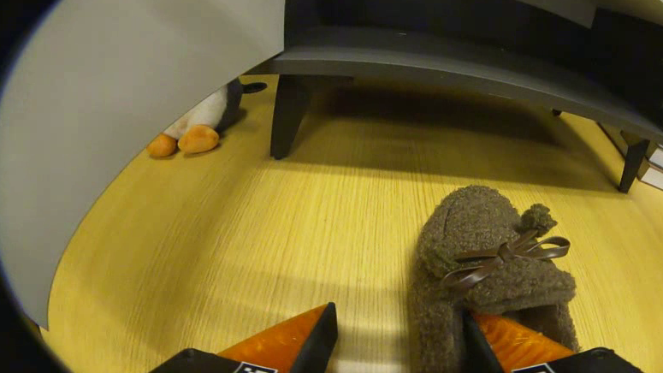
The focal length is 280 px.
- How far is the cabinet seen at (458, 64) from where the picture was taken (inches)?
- About 8.8in.
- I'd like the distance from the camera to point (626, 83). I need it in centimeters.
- Looks like 19.1cm.
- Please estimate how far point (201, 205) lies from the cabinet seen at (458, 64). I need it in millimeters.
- Best guess: 299mm.
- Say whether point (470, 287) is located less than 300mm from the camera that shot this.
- yes
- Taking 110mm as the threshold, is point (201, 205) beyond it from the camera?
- yes
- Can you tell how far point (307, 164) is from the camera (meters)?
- Close to 0.300m.
